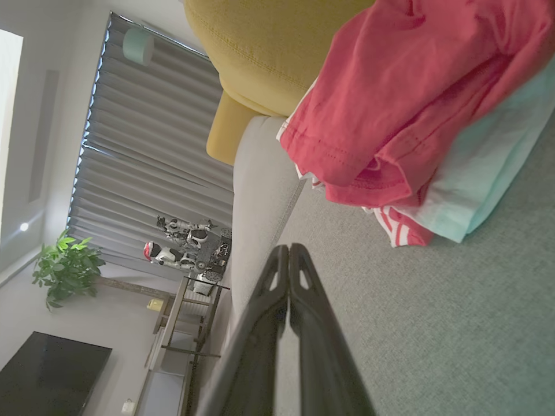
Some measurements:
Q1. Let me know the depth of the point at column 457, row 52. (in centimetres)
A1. That's 12.7 cm.

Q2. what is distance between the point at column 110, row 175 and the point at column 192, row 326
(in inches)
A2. About 85.0 in, straight-line.

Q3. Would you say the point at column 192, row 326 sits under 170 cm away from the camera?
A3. Nope

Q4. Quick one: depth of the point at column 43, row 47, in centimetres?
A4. Depth: 276.8 cm.

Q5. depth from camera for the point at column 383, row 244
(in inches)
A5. It's roughly 8.0 in from the lens.

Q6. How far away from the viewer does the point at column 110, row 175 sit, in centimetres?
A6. Estimated at 371.4 cm.

